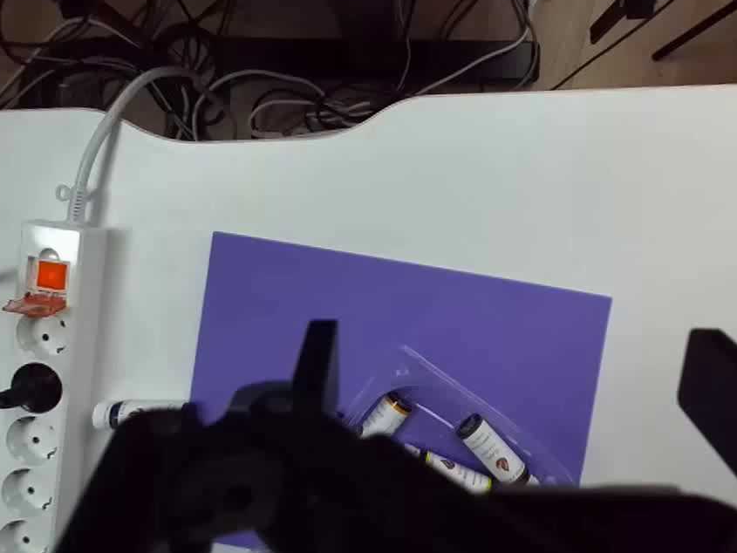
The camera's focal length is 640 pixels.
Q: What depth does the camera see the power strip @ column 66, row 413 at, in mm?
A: About 504 mm.
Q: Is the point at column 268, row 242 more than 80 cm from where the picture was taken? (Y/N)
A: N.
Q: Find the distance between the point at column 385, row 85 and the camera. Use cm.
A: About 122.8 cm.
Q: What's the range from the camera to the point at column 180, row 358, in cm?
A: About 53.2 cm.
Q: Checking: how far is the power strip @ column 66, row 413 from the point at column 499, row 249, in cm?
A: About 36.1 cm.
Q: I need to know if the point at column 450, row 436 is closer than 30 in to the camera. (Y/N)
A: Y.
